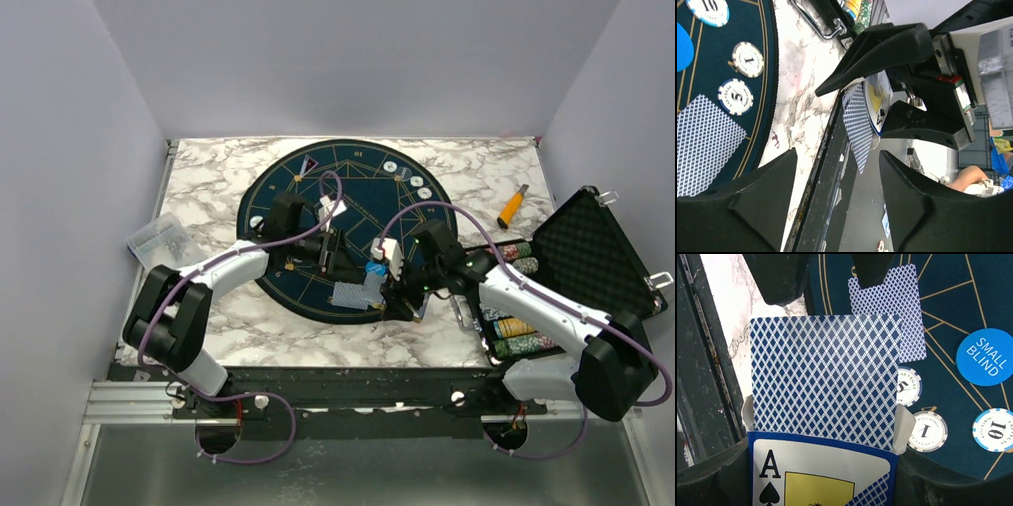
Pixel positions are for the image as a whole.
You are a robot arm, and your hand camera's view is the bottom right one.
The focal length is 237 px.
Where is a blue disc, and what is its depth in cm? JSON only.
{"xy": [988, 356], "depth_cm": 20.5}
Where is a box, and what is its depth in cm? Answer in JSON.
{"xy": [818, 490], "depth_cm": 10.1}
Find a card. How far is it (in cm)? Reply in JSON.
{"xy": [824, 374], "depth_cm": 9.3}
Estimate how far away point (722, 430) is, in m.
0.279
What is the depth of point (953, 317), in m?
0.212
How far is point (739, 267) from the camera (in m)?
0.255
